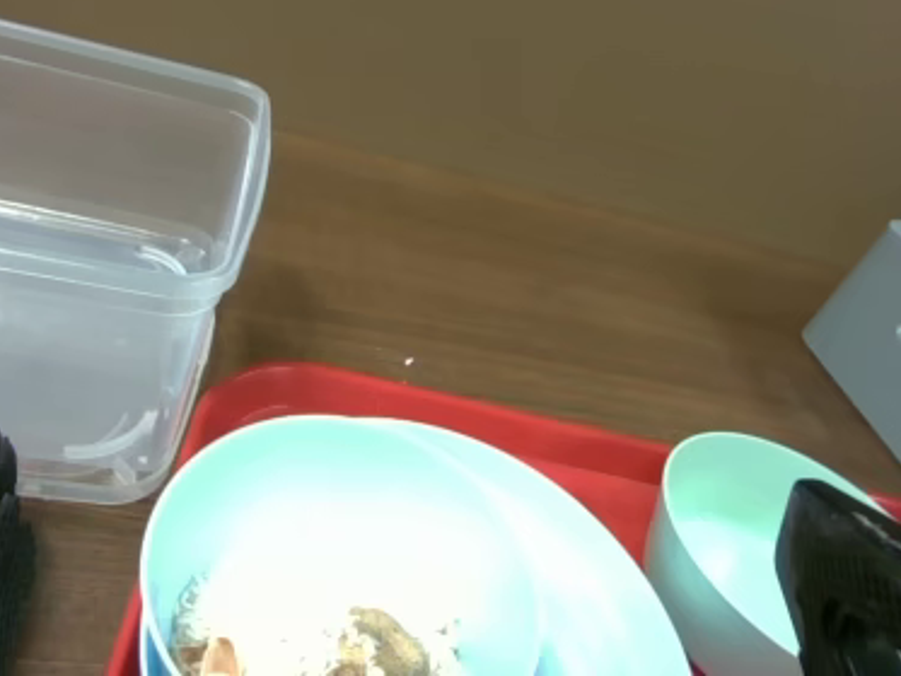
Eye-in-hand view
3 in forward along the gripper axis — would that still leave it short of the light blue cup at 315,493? Yep.
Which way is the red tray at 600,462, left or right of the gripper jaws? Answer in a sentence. Relative to my fingers, the red tray at 600,462 is on my right.
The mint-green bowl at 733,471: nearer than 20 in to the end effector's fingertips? Yep.
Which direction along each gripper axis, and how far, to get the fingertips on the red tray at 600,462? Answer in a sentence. It's 3.7 in to the right, 7.3 in down and 8.7 in forward in the gripper's frame.
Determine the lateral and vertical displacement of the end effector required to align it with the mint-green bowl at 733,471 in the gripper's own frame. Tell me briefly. Shift 5.8 in to the right and 6.9 in down.
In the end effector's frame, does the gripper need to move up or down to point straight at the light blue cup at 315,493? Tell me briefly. You'd move down.
